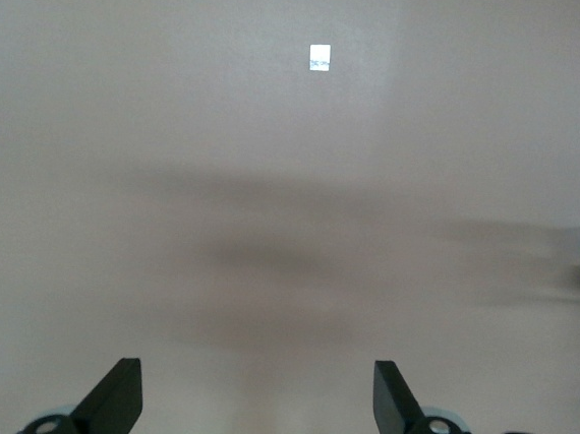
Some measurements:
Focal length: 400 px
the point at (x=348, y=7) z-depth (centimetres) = 48
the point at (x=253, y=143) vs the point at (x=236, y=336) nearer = point at (x=253, y=143)
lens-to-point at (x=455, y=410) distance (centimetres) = 65
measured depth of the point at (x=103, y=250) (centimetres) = 56
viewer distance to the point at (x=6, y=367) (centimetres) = 62
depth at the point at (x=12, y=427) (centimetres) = 66
